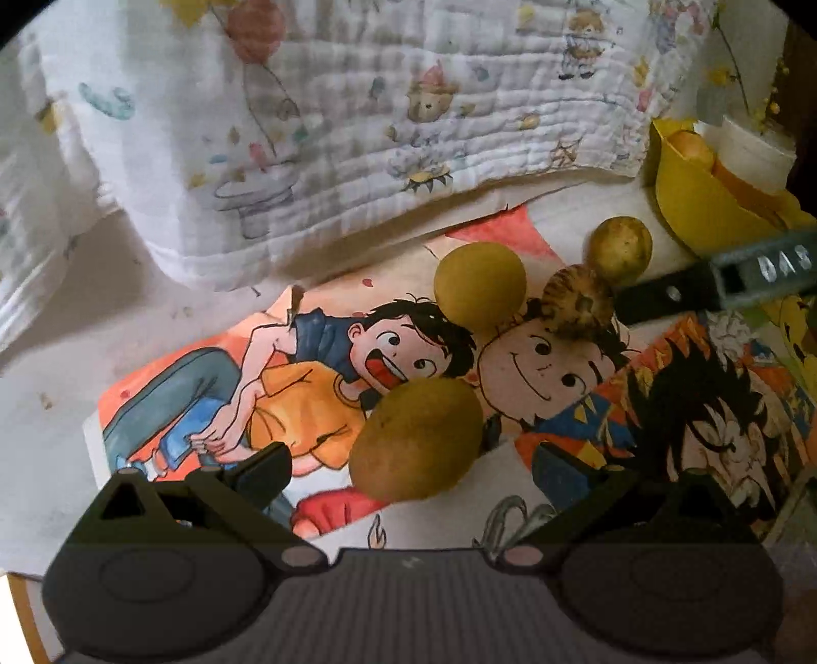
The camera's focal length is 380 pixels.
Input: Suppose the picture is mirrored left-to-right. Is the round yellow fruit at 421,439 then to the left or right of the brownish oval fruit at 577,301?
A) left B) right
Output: B) right
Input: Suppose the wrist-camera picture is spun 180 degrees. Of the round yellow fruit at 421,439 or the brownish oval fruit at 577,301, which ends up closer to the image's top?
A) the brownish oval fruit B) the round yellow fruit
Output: B) the round yellow fruit
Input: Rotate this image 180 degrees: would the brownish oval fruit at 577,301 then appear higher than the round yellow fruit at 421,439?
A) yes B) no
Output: B) no
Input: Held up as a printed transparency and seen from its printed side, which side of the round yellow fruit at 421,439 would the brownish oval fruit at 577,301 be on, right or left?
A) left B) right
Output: B) right
